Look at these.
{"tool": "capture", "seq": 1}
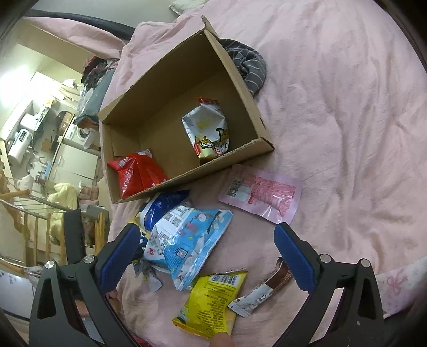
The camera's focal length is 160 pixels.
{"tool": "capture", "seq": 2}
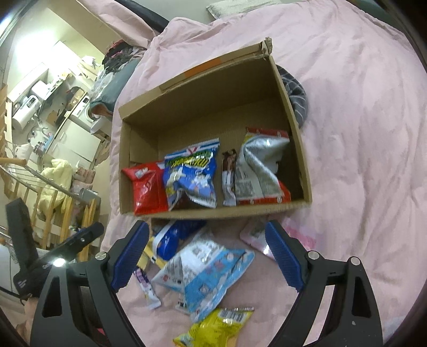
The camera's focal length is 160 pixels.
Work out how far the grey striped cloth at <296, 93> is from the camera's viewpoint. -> Its depth is about 235 millimetres.
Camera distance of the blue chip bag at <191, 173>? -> Its depth is about 249 millimetres.
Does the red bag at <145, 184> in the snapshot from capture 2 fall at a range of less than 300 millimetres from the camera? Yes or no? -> Yes.
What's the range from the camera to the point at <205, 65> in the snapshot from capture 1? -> Roughly 235 millimetres.
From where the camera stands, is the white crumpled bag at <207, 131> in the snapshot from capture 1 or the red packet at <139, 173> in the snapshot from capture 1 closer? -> Closer: the white crumpled bag
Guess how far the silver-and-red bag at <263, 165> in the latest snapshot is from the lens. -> Roughly 187 millimetres.
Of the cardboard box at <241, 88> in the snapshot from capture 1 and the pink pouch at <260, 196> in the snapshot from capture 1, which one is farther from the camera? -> the pink pouch
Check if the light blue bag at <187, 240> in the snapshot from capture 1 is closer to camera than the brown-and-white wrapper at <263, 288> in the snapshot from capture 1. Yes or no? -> No.
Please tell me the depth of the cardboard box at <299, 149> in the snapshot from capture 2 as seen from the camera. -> Roughly 144 millimetres.
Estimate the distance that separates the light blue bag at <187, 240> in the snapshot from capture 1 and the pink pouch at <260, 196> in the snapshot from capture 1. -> Close to 105 millimetres.
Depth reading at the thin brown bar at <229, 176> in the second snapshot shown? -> The camera is 250 millimetres from the thin brown bar at <229, 176> in the second snapshot shown.
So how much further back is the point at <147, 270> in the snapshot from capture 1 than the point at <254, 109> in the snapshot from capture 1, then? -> Close to 87 millimetres.
